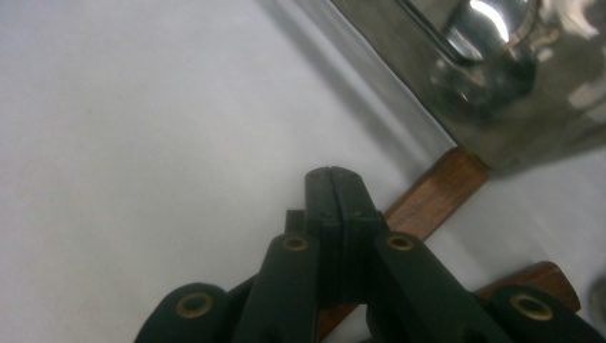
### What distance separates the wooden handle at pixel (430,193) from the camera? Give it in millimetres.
96

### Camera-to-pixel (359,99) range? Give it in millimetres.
122

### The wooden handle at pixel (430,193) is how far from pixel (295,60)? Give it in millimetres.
73

